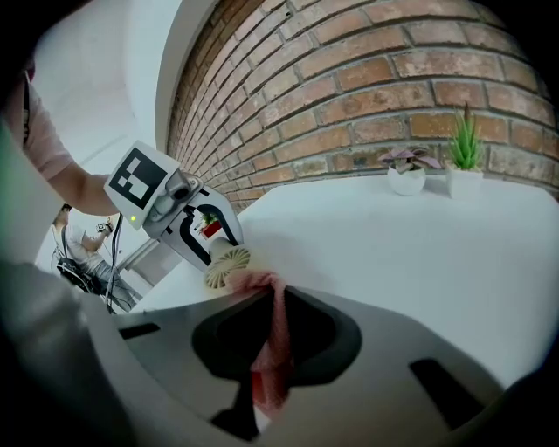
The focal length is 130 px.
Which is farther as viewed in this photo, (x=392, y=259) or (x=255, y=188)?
(x=255, y=188)

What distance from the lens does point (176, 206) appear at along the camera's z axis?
0.147 metres

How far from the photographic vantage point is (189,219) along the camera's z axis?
0.534ft

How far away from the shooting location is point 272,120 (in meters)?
0.320

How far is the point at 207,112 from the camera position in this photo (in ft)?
1.432

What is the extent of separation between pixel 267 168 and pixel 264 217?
239mm

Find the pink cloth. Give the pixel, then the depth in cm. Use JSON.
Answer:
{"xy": [274, 332], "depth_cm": 8.8}

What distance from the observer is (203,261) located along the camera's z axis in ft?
0.538

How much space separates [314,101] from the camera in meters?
0.229

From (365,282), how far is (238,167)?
59.5 centimetres

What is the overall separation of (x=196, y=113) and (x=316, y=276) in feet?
2.726

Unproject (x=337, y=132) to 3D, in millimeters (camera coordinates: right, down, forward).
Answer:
(129, -198, 247)

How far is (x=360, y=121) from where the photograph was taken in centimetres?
20.5

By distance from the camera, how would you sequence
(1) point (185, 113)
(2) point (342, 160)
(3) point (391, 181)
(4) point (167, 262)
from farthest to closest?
(4) point (167, 262), (1) point (185, 113), (2) point (342, 160), (3) point (391, 181)

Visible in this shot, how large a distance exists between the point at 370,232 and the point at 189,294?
0.892ft

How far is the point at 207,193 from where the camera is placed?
169 millimetres

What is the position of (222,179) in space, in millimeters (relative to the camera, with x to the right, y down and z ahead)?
(-330, -240, 704)
